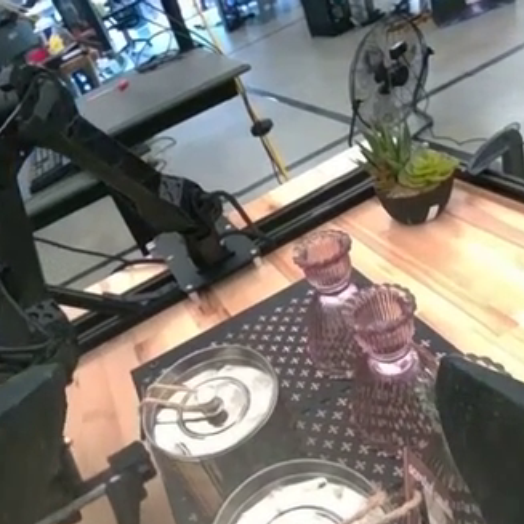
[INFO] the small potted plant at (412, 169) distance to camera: 67.6 cm
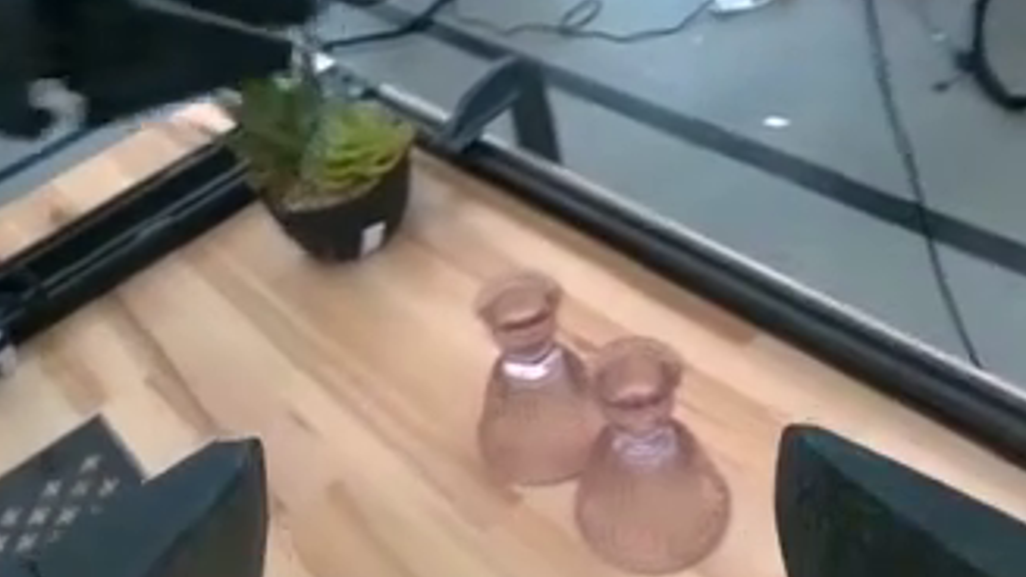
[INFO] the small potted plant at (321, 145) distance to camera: 62.2 cm
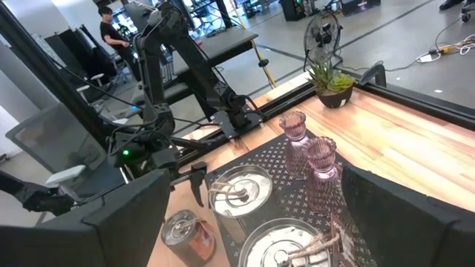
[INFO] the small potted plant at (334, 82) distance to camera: 67.7 cm
